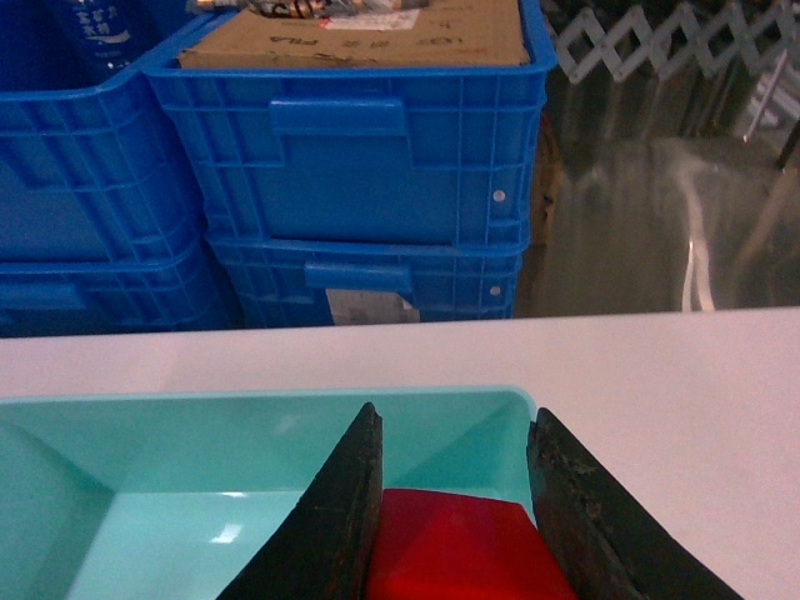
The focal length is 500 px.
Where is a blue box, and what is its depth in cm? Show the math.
Pixel: (281, 278)
Opposite edges: (233, 283), (515, 288)
Apparent span = √((515 − 233)² + (288 − 283)²) = 282 px
True span ≈ 29.4 cm
Depth = focal length × true span ÷ apparent span = 500 × 29.4 ÷ 282 = 52.1 cm
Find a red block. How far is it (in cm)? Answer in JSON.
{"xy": [451, 546], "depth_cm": 7.9}
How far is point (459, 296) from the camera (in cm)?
50.7
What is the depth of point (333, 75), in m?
0.37
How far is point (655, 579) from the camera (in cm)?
6.3
